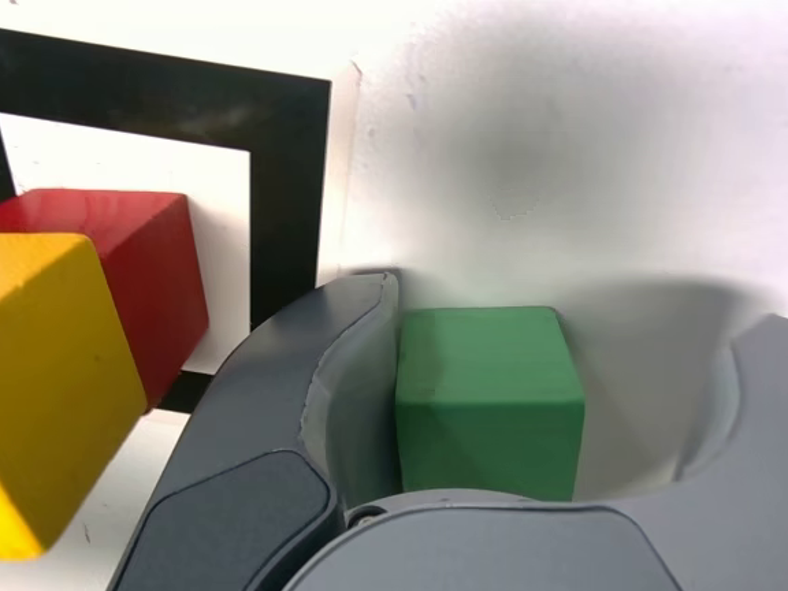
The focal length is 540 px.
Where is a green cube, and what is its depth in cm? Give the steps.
Pixel: (490, 406)
Opposite edges: (396, 404), (583, 404)
Apparent span = 583 - 396 = 187 px
Actual span ≈ 3.9 cm
Distance from the camera = focal length * actual span / apparent span = 540 * 3.9 / 187 = 11.3 cm
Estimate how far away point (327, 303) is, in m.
0.108
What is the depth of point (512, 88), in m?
0.114
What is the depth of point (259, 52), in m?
0.114
